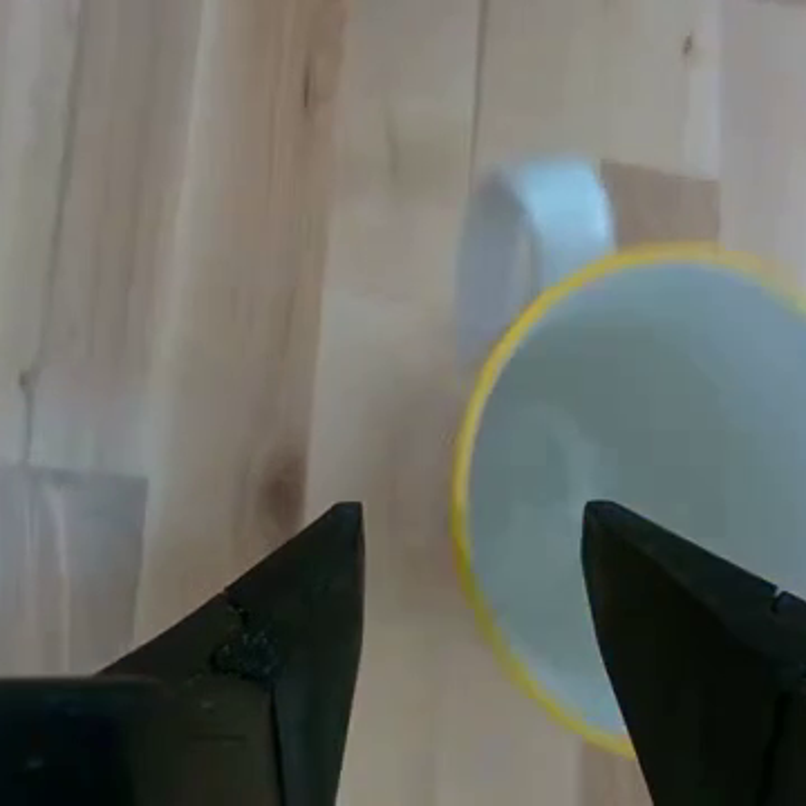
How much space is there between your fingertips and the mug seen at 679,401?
180 mm.

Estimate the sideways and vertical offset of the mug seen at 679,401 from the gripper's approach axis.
Right: 88 mm; down: 33 mm.

